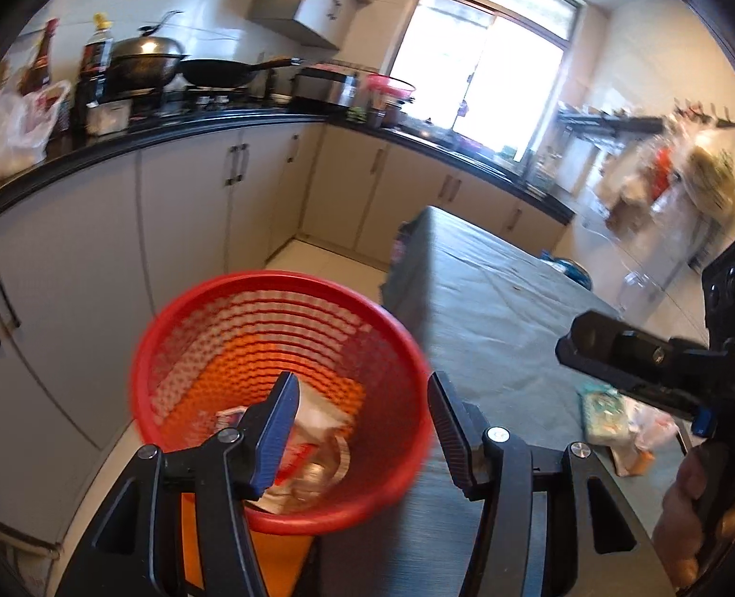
Query: Can you tell how far the point at (353, 196) is from the camera?
(1) 60 inches
(2) 93 inches
Result: (1)
Query: What depth would a depth sensor at the camera report for the point at (250, 493)? Round it.
Result: 2 inches.
Query: Which object, the point at (153, 438) or the point at (513, 367), has more distance to the camera?
(1) the point at (153, 438)
(2) the point at (513, 367)
Result: (2)
Query: Tell me how far into the scene the point at (545, 112) sits, measured from the camera.
(1) 82 inches
(2) 56 inches
Result: (2)
